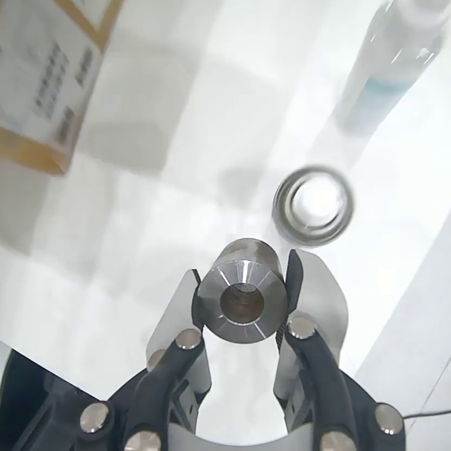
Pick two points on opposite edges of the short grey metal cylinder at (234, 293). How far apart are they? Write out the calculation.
Physical size ≈ 3.2 cm
Edge pixels: (201, 301), (283, 282)
Size in the image = √((283 − 201)² + (301 − 282)²) = 84 px
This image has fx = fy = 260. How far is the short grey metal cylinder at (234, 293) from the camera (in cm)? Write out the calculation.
Distance from the camera = focal length × physical size ÷ size in the image = 260 × 3.2 ÷ 84 = 9.9 cm
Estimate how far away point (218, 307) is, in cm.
10.0
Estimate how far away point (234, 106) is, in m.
0.226
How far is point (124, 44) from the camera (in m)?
0.232
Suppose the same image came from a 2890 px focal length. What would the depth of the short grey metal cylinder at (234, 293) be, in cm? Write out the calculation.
Distance from the camera = focal length × physical size ÷ size in the image = 2890 × 3.2 ÷ 84 = 110.1 cm
